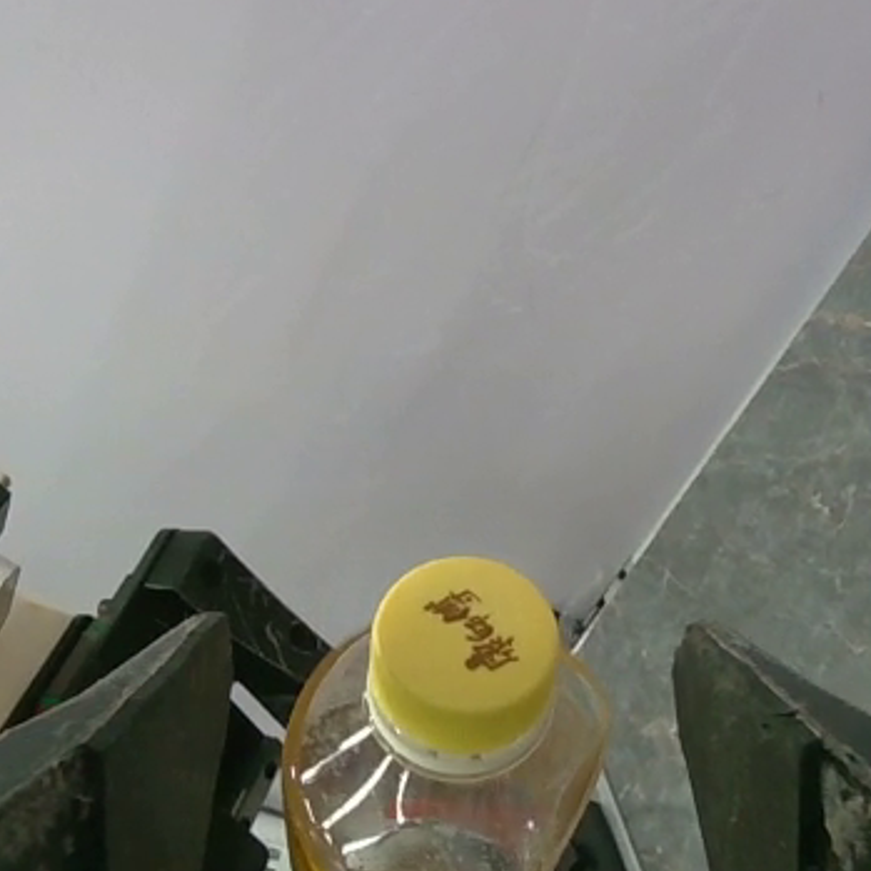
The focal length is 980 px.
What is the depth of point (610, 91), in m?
0.641
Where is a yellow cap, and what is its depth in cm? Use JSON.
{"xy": [465, 650], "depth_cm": 15.0}
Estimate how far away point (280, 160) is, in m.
0.633
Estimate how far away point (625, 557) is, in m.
0.816
